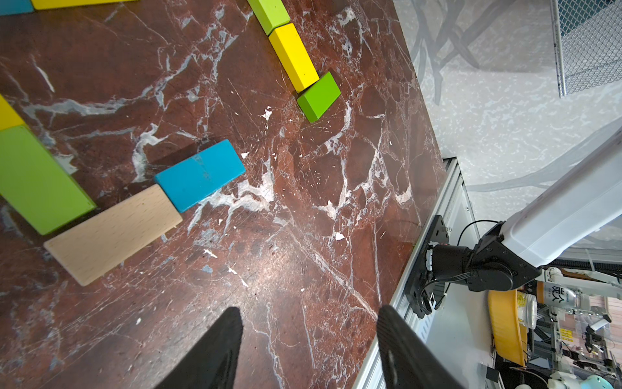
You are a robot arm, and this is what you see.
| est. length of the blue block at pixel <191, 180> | 2 inches |
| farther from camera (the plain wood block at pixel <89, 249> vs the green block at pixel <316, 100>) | the green block |
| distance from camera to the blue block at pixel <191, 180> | 6 inches |
